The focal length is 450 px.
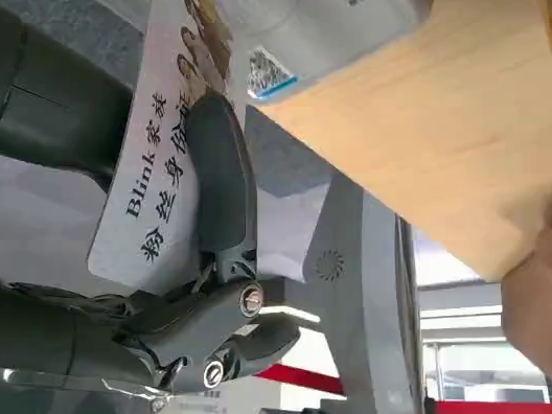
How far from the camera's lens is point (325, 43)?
172 millimetres

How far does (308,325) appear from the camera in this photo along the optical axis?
327.5 cm

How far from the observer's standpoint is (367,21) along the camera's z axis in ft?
0.536

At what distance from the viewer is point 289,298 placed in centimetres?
328.4

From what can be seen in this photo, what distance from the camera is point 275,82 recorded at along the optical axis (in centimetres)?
19.2

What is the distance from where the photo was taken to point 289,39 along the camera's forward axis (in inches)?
6.70

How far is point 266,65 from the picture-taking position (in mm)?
182

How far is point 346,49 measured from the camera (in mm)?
175

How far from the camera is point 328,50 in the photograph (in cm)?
17.6
